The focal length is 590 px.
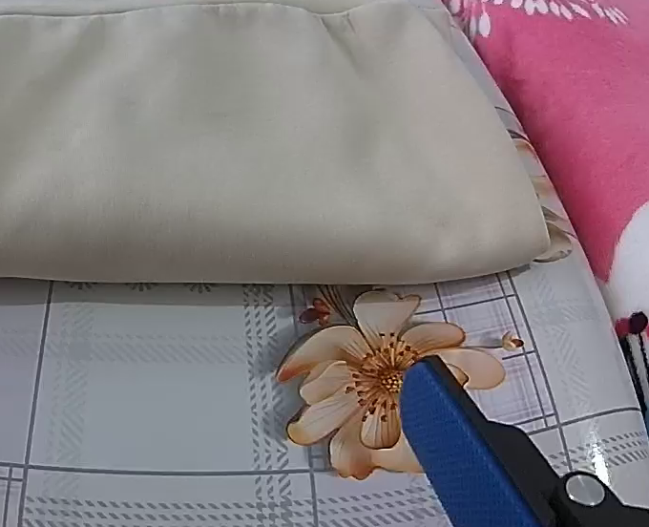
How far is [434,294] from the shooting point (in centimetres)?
25.6

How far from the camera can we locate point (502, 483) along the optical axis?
0.262 ft

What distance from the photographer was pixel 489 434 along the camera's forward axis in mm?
91

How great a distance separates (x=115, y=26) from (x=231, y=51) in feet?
0.194

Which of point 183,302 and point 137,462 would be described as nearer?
point 137,462

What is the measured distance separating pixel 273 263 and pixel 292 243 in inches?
0.42

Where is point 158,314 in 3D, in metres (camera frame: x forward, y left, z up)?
(0.226, 0.065, -0.021)

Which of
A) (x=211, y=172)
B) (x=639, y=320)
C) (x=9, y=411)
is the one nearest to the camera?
(x=9, y=411)

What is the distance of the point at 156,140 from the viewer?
227 mm

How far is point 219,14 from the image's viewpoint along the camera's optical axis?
27.7 cm

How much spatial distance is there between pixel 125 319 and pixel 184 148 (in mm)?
73

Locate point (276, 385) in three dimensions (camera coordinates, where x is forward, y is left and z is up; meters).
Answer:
(0.220, 0.017, -0.046)

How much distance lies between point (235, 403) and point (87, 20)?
19.5cm

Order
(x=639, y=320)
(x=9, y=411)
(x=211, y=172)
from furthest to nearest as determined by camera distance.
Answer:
(x=639, y=320) > (x=211, y=172) > (x=9, y=411)

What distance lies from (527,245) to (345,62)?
0.422ft

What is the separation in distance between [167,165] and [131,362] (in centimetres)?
7.8

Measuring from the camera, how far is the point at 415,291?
0.257 metres

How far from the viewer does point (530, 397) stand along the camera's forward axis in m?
0.225

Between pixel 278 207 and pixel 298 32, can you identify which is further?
pixel 298 32

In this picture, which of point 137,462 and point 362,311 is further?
point 362,311

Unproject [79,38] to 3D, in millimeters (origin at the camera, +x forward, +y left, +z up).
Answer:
(247, 113, 107)

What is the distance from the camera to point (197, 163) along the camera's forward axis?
228mm

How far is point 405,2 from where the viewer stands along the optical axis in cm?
32.2
